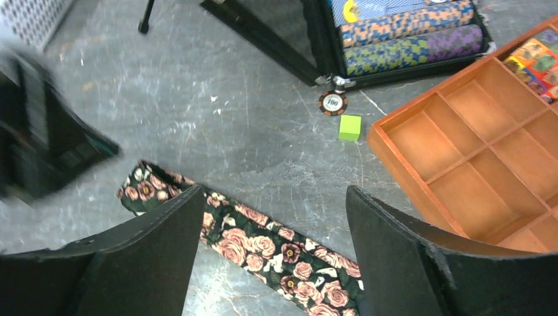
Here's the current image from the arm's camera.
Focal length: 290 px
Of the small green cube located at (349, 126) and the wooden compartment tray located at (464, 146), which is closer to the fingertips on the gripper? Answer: The small green cube
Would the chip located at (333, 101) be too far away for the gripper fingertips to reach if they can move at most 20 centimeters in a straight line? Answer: Yes
